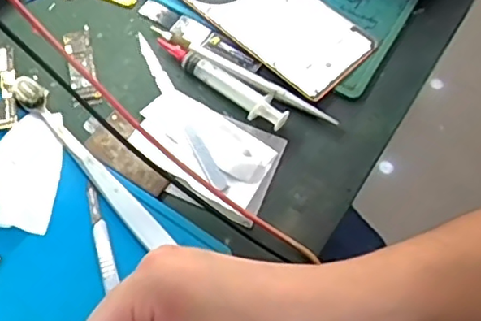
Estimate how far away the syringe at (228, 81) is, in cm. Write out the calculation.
Edge pixels: (157, 40), (283, 125)
Actual size ≈ 10.3 cm
Size in pixels = √((283 − 157)² + (125 − 40)²) = 152 px
Focal length ≈ 580 px
Depth = focal length × actual size / size in pixels = 580 × 10.3 / 152 = 39.3 cm
